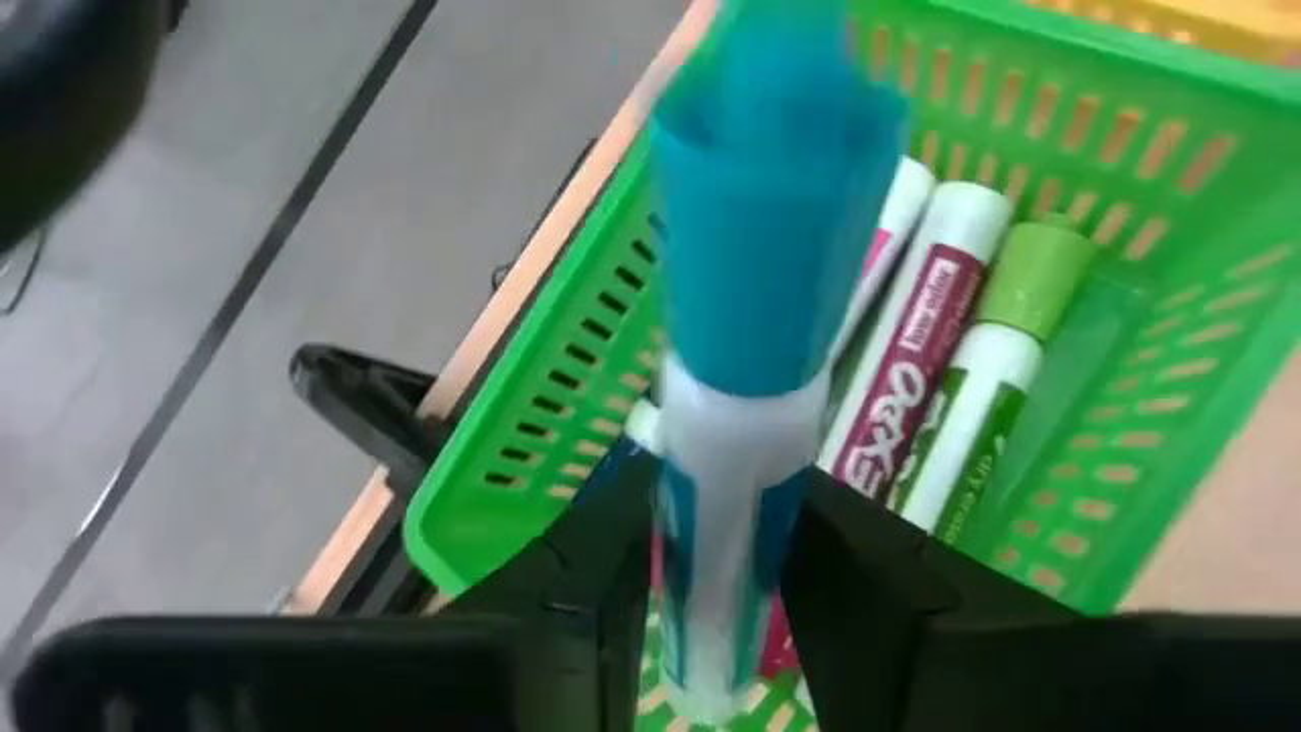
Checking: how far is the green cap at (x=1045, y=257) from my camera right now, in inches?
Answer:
5 inches
